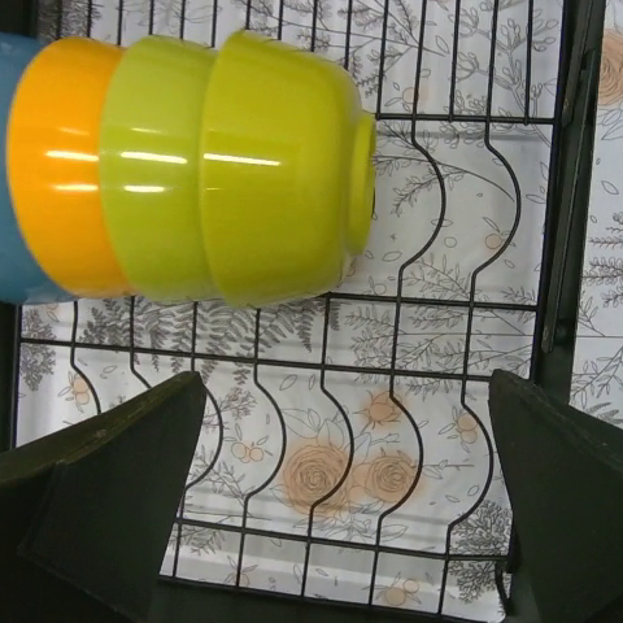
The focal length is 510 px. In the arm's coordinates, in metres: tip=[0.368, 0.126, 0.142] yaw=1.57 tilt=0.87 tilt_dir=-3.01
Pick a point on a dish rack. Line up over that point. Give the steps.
Dish rack: at (367, 375)
Going straight down, the gripper lands at: (385, 349)
Gap right in the picture ≈ -0.010 m
Gap up in the picture ≈ -0.014 m
Picture right, in the arm's axes = (cos(yaw), sin(yaw)) = (cos(1.57), sin(1.57)) = (0.001, 1.000)
Picture up, in the arm's axes = (-sin(yaw), cos(yaw)) = (-1.000, 0.001)
Move = gap right × picture right + gap up × picture up = -0.010 × (0.001, 1.000) + (-0.014) × (-1.000, 0.001) = (0.014, -0.010) m
New position = tip + move = (0.368, 0.126) + (0.014, -0.010) = (0.382, 0.116) m
Distance to move = √(0.014² + (-0.010)²) = 0.017 m
Already lined up (within 0.02 m)? 0.017 < 0.02, so yes
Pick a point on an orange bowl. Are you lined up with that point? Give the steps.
Orange bowl: at (61, 90)
Going straight down, the gripper lands at: (385, 349)
Gap right in the picture ≈ -0.104 m
Gap up in the picture ≈ 0.099 m
Picture right, in the arm's axes = (cos(yaw), sin(yaw)) = (cos(1.57), sin(1.57)) = (0.001, 1.000)
Picture up, in the arm's axes = (-sin(yaw), cos(yaw)) = (-1.000, 0.001)
Move = gap right × picture right + gap up × picture up = -0.104 × (0.001, 1.000) + 0.099 × (-1.000, 0.001) = (-0.099, -0.104) m
New position = tip + move = (0.368, 0.126) + (-0.099, -0.104) = (0.269, 0.022) m
Distance to move = √((-0.099)² + (-0.104)²) = 0.144 m
Lined up (within 0.02 m)? 0.144 ≥ 0.02, so no
